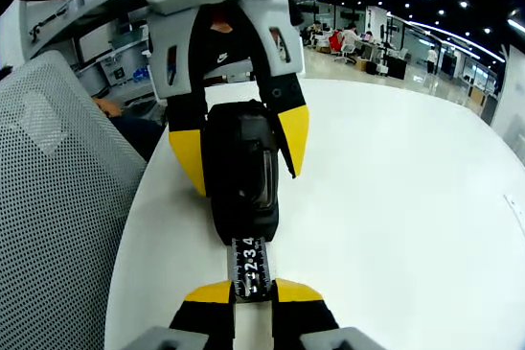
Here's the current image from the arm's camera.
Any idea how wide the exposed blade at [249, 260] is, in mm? 23 millimeters or so.
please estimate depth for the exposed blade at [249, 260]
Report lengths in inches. It's roughly 5.0 inches from the lens.
